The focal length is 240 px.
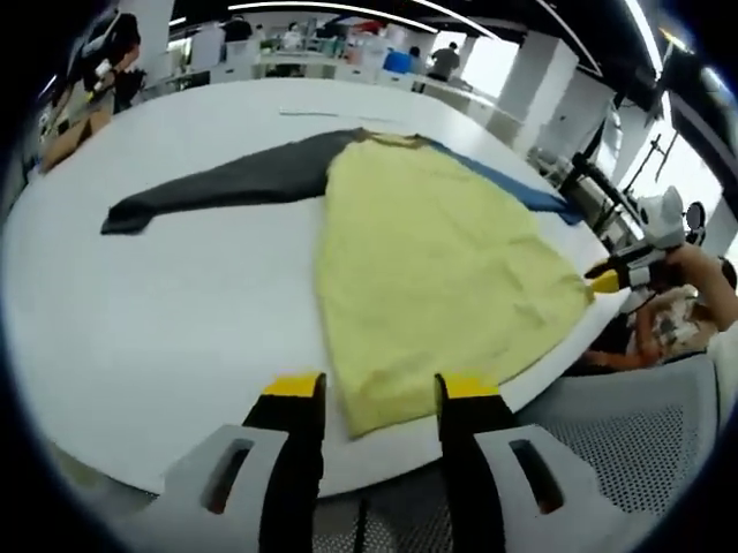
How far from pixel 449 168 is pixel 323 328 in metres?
0.339

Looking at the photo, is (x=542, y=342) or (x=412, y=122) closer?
(x=542, y=342)

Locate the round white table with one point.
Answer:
[150,334]

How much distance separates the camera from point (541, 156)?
241.6 cm

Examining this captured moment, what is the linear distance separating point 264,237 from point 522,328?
25.7cm

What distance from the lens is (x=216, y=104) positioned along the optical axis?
1.397 feet

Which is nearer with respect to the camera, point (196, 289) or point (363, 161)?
point (196, 289)

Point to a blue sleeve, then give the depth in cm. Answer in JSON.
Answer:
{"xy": [519, 190], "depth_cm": 42.0}

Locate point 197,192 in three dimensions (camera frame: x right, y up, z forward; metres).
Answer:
(-0.200, 0.088, 0.205)

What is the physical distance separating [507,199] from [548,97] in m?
4.135

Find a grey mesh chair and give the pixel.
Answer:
(623,461)

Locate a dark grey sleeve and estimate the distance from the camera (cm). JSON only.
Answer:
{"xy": [219, 184], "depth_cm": 22.1}

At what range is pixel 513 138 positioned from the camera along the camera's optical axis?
2.958m

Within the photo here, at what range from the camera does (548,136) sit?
298.7 cm

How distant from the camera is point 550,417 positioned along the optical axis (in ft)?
0.463

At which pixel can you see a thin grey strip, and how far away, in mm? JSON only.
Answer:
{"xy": [334, 113], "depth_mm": 453}

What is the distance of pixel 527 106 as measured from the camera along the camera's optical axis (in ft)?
8.521

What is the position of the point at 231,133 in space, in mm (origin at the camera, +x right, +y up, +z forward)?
(-258, 243, 318)

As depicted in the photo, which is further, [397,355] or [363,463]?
[397,355]

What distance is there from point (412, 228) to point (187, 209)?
0.821 feet

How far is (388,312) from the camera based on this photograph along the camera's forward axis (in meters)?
0.184

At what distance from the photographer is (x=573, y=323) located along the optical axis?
0.742ft
